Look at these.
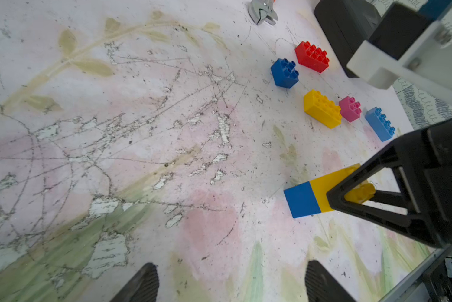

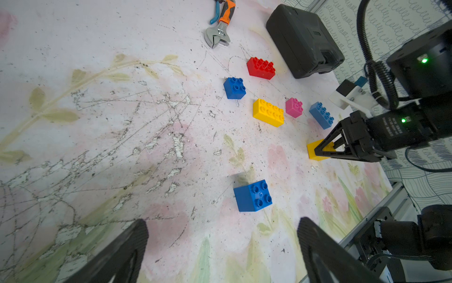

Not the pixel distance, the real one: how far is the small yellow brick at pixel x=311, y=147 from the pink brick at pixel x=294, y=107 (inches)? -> Approximately 3.6 in.
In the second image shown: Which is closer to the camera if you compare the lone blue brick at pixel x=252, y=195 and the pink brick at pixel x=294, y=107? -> The lone blue brick is closer.
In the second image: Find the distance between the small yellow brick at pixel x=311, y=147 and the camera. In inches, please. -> The camera is 14.0 in from the small yellow brick at pixel x=311, y=147.
